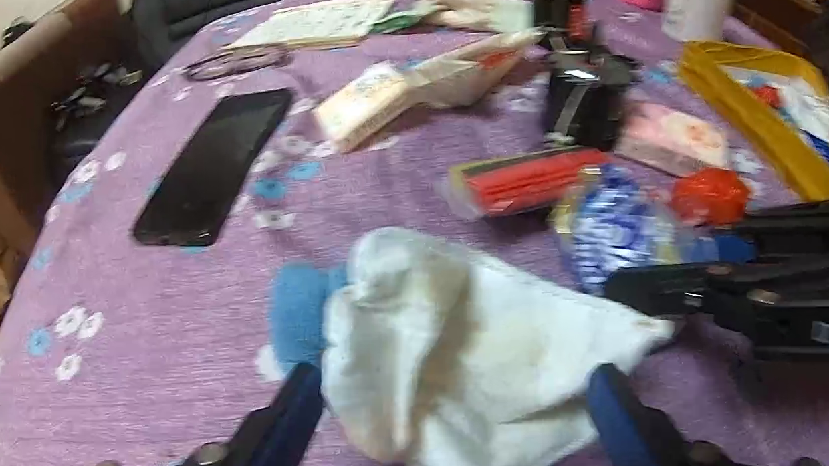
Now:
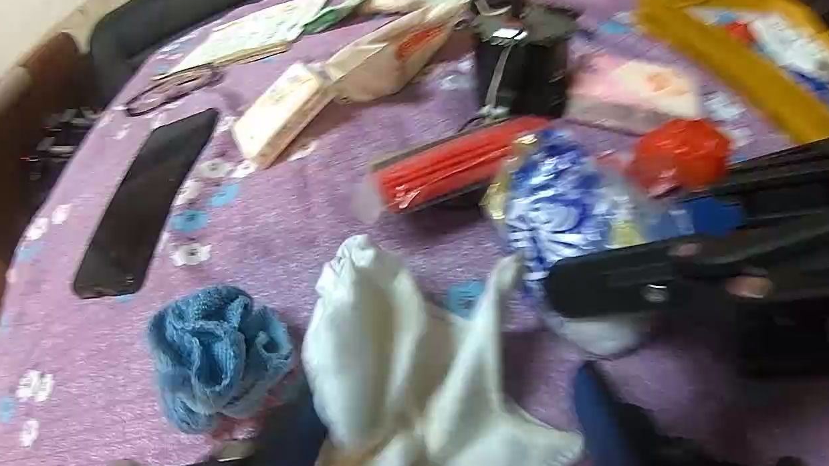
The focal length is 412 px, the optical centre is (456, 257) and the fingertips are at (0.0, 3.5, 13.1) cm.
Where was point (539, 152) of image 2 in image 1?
[602, 182]
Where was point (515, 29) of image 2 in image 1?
[590, 73]
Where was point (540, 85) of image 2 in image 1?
[600, 122]
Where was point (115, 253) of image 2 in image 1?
[189, 206]
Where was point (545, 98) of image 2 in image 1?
[600, 133]
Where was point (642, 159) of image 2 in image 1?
[680, 197]
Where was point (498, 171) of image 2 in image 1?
[566, 193]
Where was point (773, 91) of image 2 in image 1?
[790, 153]
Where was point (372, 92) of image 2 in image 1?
[449, 102]
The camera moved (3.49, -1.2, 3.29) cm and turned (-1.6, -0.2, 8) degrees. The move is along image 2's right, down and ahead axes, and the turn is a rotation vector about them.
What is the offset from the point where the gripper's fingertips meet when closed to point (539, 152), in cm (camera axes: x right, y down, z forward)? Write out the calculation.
In image 1: (602, 182)
Lens distortion: too large to triangulate
Depth ≈ 14.6 cm
Right of the camera ≈ 3.0 cm
Down from the camera ≈ -3.9 cm
Offset = (right, down, depth) − fingertips = (3.0, -3.9, 14.6) − (0.0, 3.5, 13.1) = (3.0, -7.4, 1.5) cm
If I closed now, would that point be between the fingertips? no
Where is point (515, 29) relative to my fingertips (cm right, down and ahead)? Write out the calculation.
In image 1: (590, 73)
Lens distortion: too large to triangulate
Depth ≈ 19.4 cm
Right of the camera ≈ 3.2 cm
Down from the camera ≈ -12.2 cm
Offset = (right, down, depth) − fingertips = (3.2, -12.2, 19.4) − (0.0, 3.5, 13.1) = (3.2, -15.7, 6.3) cm
If I closed now, would that point be between the fingertips? no
